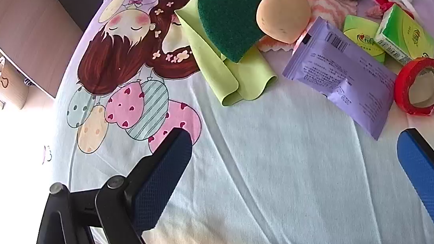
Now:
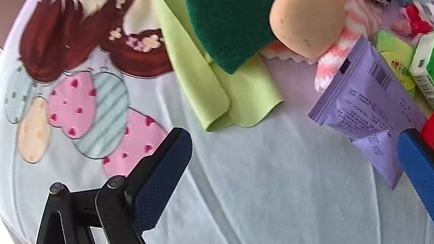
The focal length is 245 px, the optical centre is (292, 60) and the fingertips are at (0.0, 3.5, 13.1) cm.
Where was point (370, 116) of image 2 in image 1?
[328, 69]
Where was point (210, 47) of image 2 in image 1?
[221, 47]
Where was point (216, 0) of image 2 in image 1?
[219, 14]
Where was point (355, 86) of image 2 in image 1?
[315, 50]
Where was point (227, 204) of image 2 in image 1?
[238, 158]
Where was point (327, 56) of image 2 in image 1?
[300, 38]
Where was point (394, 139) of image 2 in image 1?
[357, 87]
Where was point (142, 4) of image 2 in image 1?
[174, 32]
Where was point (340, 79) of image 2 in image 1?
[304, 48]
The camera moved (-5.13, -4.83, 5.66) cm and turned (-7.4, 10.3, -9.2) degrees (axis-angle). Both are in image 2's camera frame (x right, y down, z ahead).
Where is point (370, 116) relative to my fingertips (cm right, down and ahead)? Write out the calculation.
In image 1: (328, 69)
Lens distortion: small
Corrected for the turn = (328, 69) rotated by (7.4, -10.3, 9.2) degrees = (285, 39)
Disparity in x = 285 - 370 = -85 px
Pixels from centre = 285 - 292 = -7 px
Depth = (focal length * move right - pixels from centre * move ahead) / disparity = (245 * (-5.13) - (-7) * 5.66) / (-85) = (-1256.85 - (-39.62)) / (-85) = -1217.23 / (-85) = 14.3 cm
Right of the camera: about 4.9 cm
Down from the camera: about 3.5 cm
Offset = (right, down, depth) - fingertips = (4.9, 3.5, 14.3) - (0.0, 3.5, 13.1) = (4.9, 0.0, 1.2) cm
Is that point where the fingertips would close? maybe
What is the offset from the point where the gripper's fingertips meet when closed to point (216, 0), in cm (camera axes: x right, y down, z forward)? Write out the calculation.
In image 1: (219, 14)
Lens distortion: small
Corrected for the turn = (219, 14) rotated by (7.4, -10.3, 9.2) degrees = (176, -41)
Disparity in y = -41 - 0 = -41 px
Pixels from centre = -41 - 60 = -101 px
Depth = (focal length * move down - pixels from centre * move ahead) / disparity = (245 * (-4.83) - (-101) * 5.66) / (-41) = (-1183.35 - (-571.66)) / (-41) = -611.69 / (-41) = 14.9 cm
Right of the camera: about -4.9 cm
Down from the camera: about -3.9 cm
Offset = (right, down, depth) - fingertips = (-4.9, -3.9, 14.9) - (0.0, 3.5, 13.1) = (-4.9, -7.4, 1.8) cm
Is that point where the fingertips would close? no
